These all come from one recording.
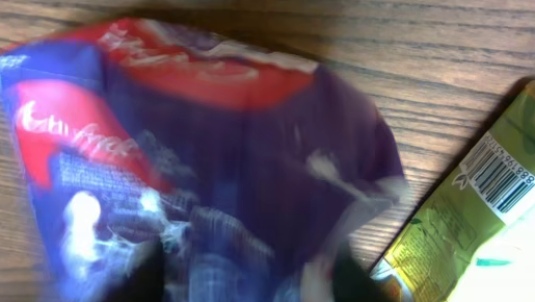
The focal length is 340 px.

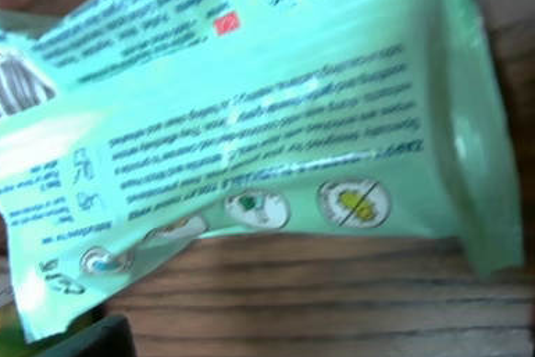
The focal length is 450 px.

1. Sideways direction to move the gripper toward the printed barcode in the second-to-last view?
right
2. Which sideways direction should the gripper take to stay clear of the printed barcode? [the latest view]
right
